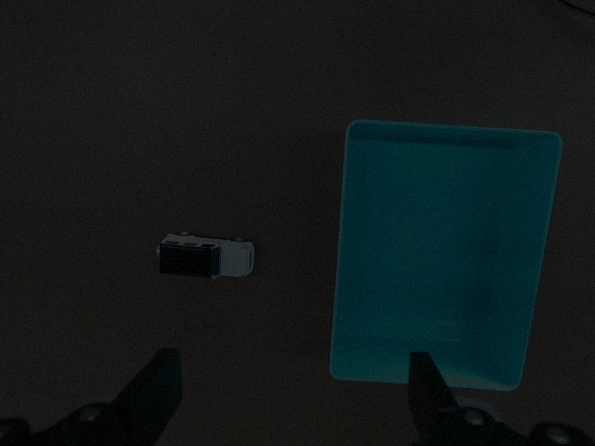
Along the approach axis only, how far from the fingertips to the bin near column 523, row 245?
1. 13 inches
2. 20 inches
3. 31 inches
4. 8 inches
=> 1
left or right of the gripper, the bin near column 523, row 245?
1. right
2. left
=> 1
